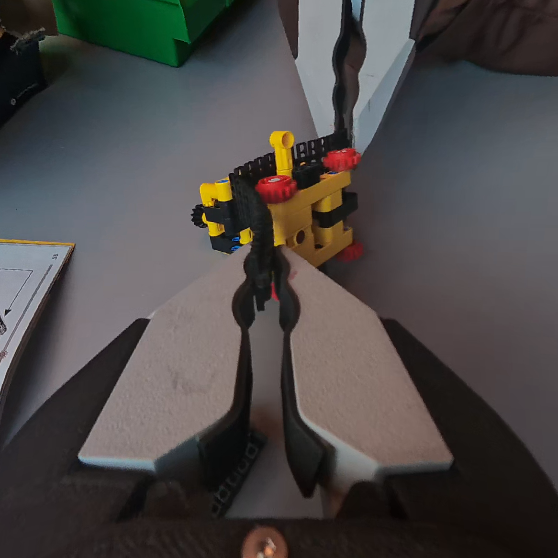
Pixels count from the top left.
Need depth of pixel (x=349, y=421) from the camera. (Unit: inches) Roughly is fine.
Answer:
Around 3 inches.
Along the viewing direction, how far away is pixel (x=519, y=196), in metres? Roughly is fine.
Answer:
Around 0.26 metres.
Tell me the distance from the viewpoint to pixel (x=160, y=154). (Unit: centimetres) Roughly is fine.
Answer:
Around 26 centimetres.
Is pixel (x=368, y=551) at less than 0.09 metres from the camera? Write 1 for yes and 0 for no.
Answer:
1
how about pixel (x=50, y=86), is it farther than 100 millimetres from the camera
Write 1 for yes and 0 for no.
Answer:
1
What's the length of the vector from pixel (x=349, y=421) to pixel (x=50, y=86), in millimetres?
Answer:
Around 333 millimetres.
